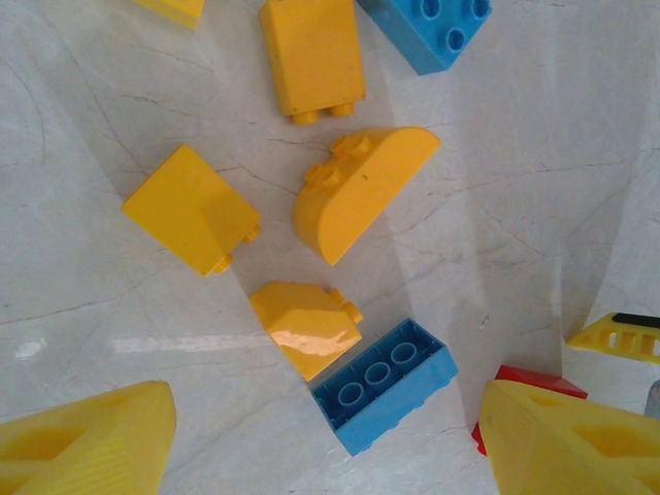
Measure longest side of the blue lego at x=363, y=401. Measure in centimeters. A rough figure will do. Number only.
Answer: 6
